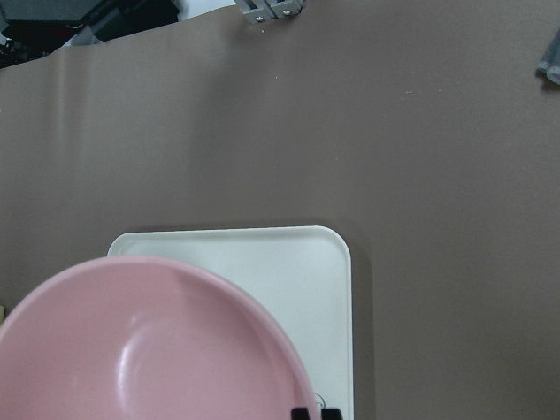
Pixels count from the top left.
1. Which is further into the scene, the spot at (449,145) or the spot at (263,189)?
The spot at (263,189).
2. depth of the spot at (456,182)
0.361 m.
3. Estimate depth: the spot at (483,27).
0.368 m.
